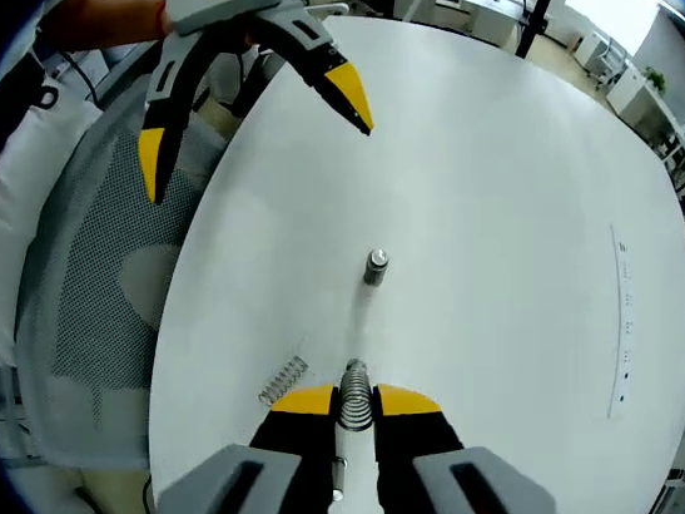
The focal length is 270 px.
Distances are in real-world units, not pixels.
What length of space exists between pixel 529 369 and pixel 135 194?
457 millimetres

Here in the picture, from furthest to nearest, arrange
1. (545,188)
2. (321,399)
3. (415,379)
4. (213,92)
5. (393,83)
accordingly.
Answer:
(213,92), (393,83), (545,188), (415,379), (321,399)

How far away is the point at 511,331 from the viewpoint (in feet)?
0.70

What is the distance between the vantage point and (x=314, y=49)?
5.11 inches

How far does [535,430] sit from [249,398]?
11.47 inches

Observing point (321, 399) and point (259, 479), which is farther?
point (321, 399)

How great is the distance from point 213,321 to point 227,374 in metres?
0.05

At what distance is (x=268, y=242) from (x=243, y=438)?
19.2cm

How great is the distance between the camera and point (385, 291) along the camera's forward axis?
232 millimetres

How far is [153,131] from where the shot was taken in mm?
119

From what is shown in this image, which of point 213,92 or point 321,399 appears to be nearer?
point 321,399

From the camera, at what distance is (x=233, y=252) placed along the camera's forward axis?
0.25 metres

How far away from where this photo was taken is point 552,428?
17.2cm

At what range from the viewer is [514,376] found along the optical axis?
0.20 meters

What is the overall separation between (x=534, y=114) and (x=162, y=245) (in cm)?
58.6

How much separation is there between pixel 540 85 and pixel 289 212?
22.63 inches

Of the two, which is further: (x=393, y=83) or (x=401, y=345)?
(x=393, y=83)

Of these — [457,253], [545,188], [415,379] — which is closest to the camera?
[415,379]

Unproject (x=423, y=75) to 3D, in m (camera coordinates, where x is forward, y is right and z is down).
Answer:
(0.336, 0.125, -0.291)

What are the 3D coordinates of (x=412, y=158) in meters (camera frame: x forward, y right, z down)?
(0.278, 0.078, -0.112)

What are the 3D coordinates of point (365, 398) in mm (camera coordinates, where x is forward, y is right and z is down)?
(102, 9, 60)

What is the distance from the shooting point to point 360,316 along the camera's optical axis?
22.5cm

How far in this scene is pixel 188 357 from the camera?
21.6 cm
